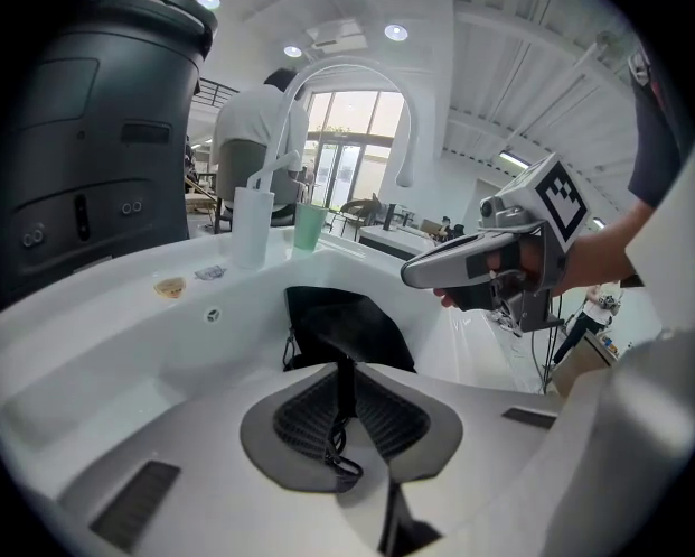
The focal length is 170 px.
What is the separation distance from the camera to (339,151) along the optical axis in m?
4.55

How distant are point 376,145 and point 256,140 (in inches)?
197.51

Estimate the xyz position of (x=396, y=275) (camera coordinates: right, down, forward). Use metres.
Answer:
(0.108, -0.007, 0.361)

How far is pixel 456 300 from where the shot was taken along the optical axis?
0.17 metres

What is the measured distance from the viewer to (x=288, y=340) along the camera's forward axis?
11.99 inches

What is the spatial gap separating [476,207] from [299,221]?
16.483 feet

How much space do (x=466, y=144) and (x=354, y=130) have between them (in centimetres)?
318.2

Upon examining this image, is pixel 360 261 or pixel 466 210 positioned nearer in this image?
pixel 360 261

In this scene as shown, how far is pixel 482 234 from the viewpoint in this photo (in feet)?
0.47

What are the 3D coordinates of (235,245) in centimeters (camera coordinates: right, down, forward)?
(-16.0, -4.7, 21.3)

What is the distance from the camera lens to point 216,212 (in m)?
0.80

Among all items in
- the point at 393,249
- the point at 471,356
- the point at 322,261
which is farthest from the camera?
the point at 393,249

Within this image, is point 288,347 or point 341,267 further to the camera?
point 341,267

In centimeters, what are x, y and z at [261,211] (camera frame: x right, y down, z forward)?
(-11.7, -9.2, 20.6)

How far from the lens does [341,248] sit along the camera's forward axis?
0.42 meters

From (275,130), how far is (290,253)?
20.9 centimetres

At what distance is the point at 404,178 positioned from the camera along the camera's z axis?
0.24 m

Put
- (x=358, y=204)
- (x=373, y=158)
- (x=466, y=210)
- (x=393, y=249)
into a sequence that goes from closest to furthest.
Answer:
(x=393, y=249)
(x=358, y=204)
(x=466, y=210)
(x=373, y=158)

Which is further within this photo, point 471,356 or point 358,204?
point 358,204

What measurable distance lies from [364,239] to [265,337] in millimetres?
689

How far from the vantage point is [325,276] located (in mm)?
406

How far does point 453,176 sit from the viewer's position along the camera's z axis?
3.49m

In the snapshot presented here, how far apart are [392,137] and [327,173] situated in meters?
2.25
